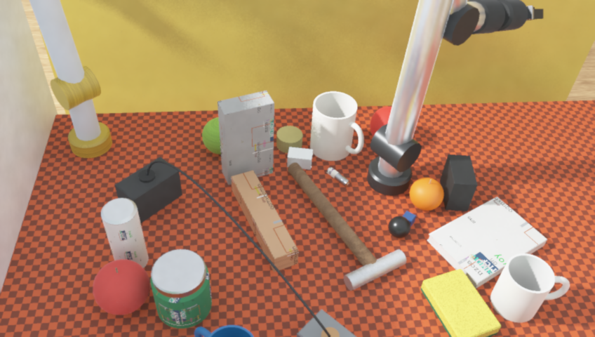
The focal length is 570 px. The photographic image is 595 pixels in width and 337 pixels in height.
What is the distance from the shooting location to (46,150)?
1.139 m

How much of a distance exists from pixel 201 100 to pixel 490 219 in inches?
28.09

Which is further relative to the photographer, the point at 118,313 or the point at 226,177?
the point at 226,177

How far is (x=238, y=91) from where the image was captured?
1359mm

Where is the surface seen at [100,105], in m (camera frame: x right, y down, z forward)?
(-0.464, -0.148, 1.348)

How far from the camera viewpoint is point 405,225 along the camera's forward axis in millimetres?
996

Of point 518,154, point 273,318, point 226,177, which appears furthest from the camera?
point 518,154

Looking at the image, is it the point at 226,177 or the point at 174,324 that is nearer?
the point at 174,324

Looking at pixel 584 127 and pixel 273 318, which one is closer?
pixel 273 318

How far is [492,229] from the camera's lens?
1.022 m

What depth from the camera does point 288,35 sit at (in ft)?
4.147

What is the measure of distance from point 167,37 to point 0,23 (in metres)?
0.362

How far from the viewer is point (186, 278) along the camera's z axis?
32.53 inches

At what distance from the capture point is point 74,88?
1.022 metres

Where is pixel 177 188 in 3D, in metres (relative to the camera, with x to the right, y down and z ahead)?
(-0.219, 0.037, 1.048)

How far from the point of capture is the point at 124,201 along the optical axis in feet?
2.876

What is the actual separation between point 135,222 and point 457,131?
715 mm

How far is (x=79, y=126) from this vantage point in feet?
3.571

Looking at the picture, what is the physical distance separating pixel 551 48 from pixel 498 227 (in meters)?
0.570

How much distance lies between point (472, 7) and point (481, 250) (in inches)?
16.04

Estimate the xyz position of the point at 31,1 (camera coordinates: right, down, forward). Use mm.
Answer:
(-431, -271, 928)

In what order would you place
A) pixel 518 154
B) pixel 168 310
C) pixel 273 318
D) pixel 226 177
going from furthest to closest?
pixel 518 154
pixel 226 177
pixel 273 318
pixel 168 310

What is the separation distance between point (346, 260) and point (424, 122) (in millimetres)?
422
